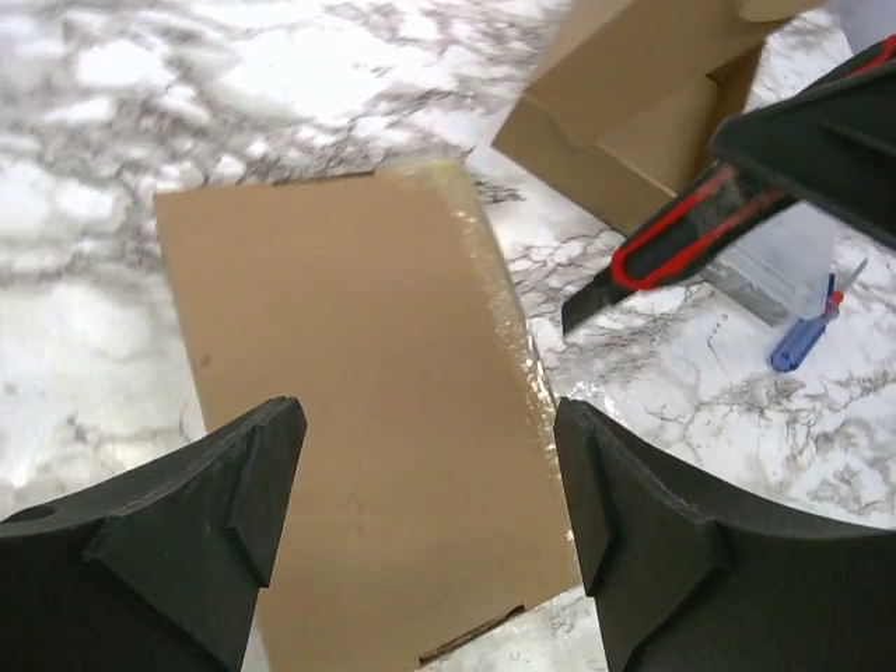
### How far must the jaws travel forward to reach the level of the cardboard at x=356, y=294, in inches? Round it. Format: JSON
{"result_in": 5}

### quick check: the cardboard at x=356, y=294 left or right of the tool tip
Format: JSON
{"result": "left"}

